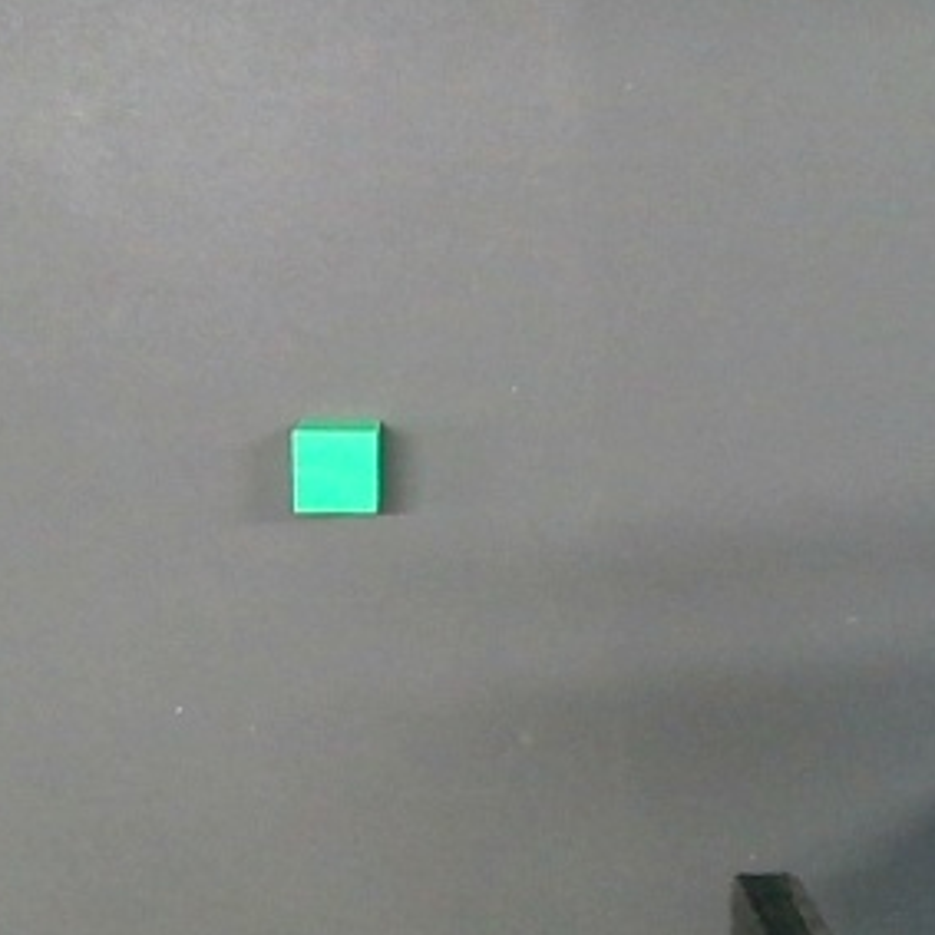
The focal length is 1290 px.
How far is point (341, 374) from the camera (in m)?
0.558
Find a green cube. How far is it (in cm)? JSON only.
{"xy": [335, 447], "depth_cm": 53.3}
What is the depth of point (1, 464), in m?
0.565
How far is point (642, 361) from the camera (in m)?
0.557
